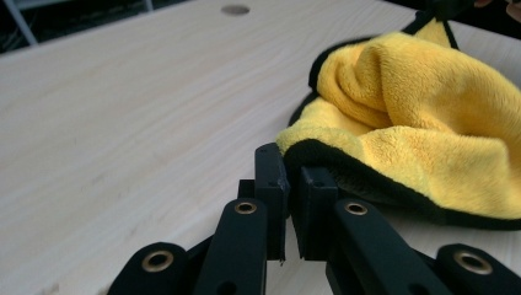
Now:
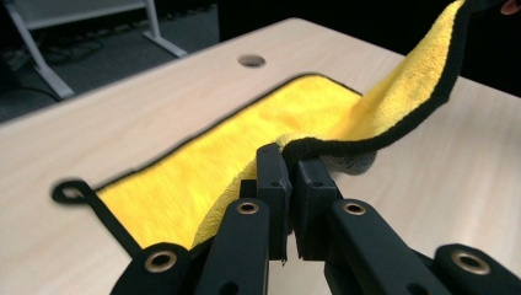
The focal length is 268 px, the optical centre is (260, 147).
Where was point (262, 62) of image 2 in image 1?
[247, 9]
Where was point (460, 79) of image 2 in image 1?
[453, 24]
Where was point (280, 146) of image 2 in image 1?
on the gripper
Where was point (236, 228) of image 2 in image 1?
on the gripper
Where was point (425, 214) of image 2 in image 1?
hidden
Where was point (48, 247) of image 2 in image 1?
[12, 165]
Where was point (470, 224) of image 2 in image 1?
hidden
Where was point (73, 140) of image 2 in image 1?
[45, 77]
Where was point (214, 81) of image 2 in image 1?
[195, 27]
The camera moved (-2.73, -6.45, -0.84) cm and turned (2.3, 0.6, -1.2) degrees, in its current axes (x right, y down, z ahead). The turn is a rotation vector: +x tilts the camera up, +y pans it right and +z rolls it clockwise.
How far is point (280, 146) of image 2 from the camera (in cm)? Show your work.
In image 1: it moves with the camera, so can't triangulate
Estimated depth ≈ 11.3 cm
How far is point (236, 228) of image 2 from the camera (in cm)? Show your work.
In image 1: it moves with the camera, so can't triangulate
Estimated depth ≈ 6.4 cm
